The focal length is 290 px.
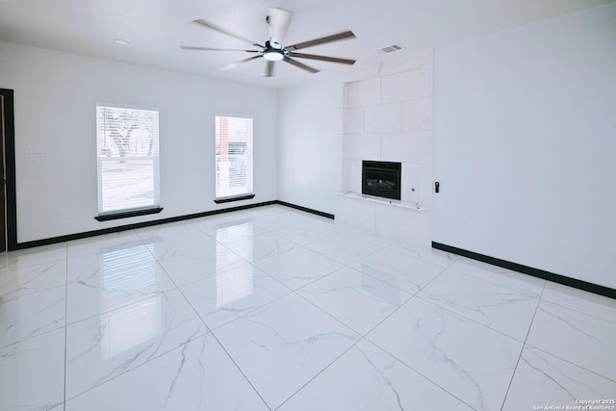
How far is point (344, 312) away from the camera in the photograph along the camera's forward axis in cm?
261

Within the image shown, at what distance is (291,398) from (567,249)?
10.8 ft

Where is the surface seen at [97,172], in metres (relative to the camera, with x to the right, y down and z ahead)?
(-3.38, -0.53, 4.67)

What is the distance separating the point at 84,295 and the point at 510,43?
5.32 m

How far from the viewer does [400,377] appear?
186 centimetres

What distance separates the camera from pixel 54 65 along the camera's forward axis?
13.6 ft

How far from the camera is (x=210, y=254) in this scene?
398 centimetres

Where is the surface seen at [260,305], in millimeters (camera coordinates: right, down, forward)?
(-444, 933, 2705)

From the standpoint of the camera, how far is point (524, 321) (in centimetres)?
250

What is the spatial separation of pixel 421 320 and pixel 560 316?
1.28 metres

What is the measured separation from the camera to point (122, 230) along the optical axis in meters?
5.04

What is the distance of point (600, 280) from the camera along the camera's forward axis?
2.95 meters

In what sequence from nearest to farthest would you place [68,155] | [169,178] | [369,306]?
[369,306] → [68,155] → [169,178]

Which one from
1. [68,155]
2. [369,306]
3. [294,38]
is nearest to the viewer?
[369,306]

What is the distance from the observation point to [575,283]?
3094 mm

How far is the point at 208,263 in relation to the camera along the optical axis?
3.68m

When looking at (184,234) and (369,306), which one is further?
(184,234)

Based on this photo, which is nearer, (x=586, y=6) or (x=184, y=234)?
(x=586, y=6)

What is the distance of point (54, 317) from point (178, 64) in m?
4.06

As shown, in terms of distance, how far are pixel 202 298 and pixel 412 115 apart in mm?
3883

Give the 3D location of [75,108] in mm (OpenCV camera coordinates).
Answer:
(-3500, -1464, 4371)

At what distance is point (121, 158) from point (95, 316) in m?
3.24
